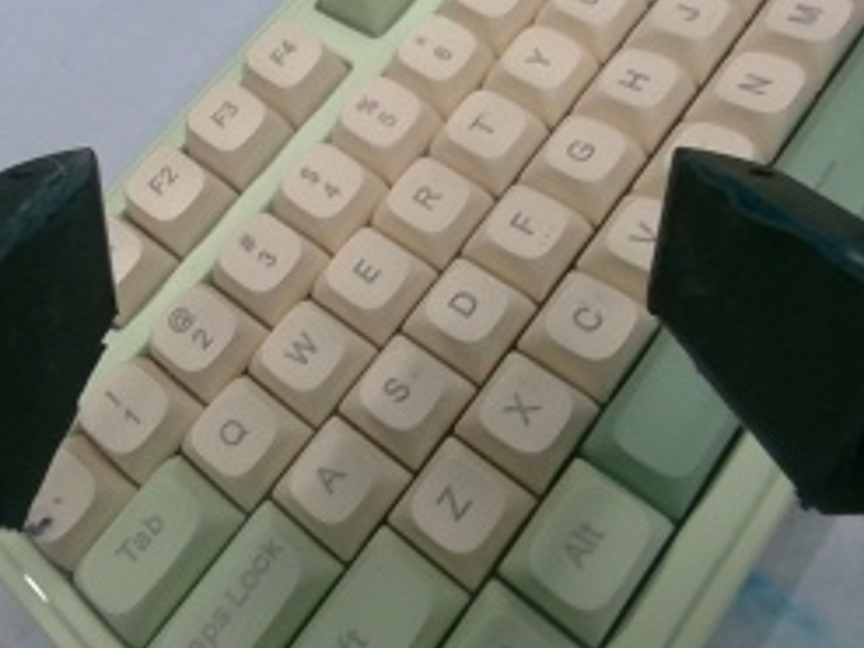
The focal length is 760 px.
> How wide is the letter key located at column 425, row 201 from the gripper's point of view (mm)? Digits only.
16
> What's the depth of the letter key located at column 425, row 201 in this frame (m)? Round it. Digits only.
0.15
